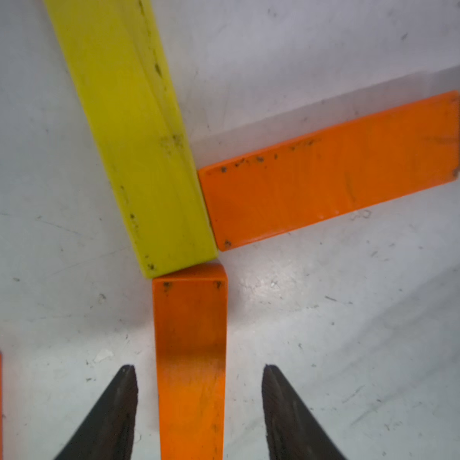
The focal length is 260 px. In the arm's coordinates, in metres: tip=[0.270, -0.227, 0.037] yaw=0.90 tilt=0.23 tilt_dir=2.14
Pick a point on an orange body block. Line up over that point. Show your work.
Orange body block: at (332, 167)
Spot straight below the gripper: (193, 360)
Gap right in the picture ≈ 0.047 m
Gap up in the picture ≈ 0.070 m
Picture right, in the arm's axes = (cos(yaw), sin(yaw)) = (cos(0.90), sin(0.90)) = (0.622, 0.783)
Picture up, in the arm's axes = (-sin(yaw), cos(yaw)) = (-0.783, 0.622)
Move = gap right * picture right + gap up * picture up = 0.047 * (0.622, 0.783) + 0.070 * (-0.783, 0.622) = (-0.026, 0.080) m
Target = tip + move = (0.270, -0.227) + (-0.026, 0.080) = (0.244, -0.147) m
Length of the move = sqrt((-0.026)^2 + 0.080^2) = 0.084 m
Lined up before moving (within 0.02 m)? 0.084 >= 0.02, so no
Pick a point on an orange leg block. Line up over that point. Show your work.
Orange leg block: at (190, 319)
Spot straight below the gripper: (193, 360)
Gap right in the picture ≈ -0.001 m
Gap up in the picture ≈ 0.018 m
Picture right, in the arm's axes = (cos(yaw), sin(yaw)) = (cos(0.90), sin(0.90)) = (0.622, 0.783)
Picture up, in the arm's axes = (-sin(yaw), cos(yaw)) = (-0.783, 0.622)
Move = gap right * picture right + gap up * picture up = -0.001 * (0.622, 0.783) + 0.018 * (-0.783, 0.622) = (-0.015, 0.010) m
Target = tip + move = (0.270, -0.227) + (-0.015, 0.010) = (0.255, -0.217) m
Length of the move = sqrt((-0.015)^2 + 0.010^2) = 0.018 m
Lined up before moving (within 0.02 m)? 0.018 < 0.02, so yes
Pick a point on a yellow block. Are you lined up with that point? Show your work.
Yellow block: at (144, 138)
Spot straight below the gripper: (193, 360)
Gap right in the picture ≈ -0.015 m
Gap up in the picture ≈ 0.079 m
Picture right, in the arm's axes = (cos(yaw), sin(yaw)) = (cos(0.90), sin(0.90)) = (0.622, 0.783)
Picture up, in the arm's axes = (-sin(yaw), cos(yaw)) = (-0.783, 0.622)
Move = gap right * picture right + gap up * picture up = -0.015 * (0.622, 0.783) + 0.079 * (-0.783, 0.622) = (-0.071, 0.037) m
Target = tip + move = (0.270, -0.227) + (-0.071, 0.037) = (0.199, -0.190) m
Length of the move = sqrt((-0.071)^2 + 0.037^2) = 0.080 m
Lined up (within 0.02 m)? 0.080 >= 0.02, so no
